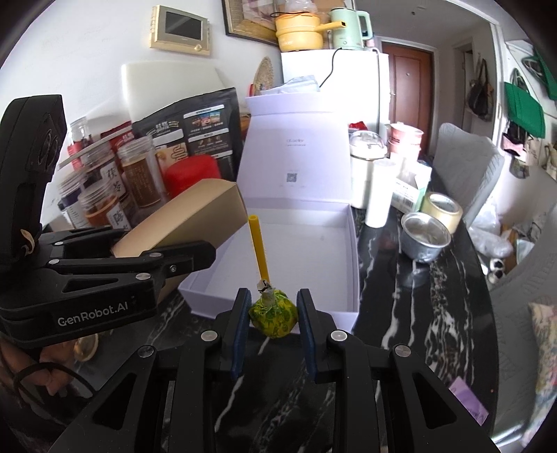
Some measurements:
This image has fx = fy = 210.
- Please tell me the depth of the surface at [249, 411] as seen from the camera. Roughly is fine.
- 18 centimetres, roughly.
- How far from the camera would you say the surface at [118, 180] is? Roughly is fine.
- Approximately 28 centimetres.
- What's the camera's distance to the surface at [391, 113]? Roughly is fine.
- The camera is 277 centimetres from the surface at [391, 113].
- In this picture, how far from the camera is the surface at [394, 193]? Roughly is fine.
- Somewhere near 42 centimetres.
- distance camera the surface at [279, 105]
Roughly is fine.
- Estimated at 42 centimetres.
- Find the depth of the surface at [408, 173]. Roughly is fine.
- It's 39 centimetres away.
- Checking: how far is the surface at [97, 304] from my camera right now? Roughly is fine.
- I'd say 6 centimetres.
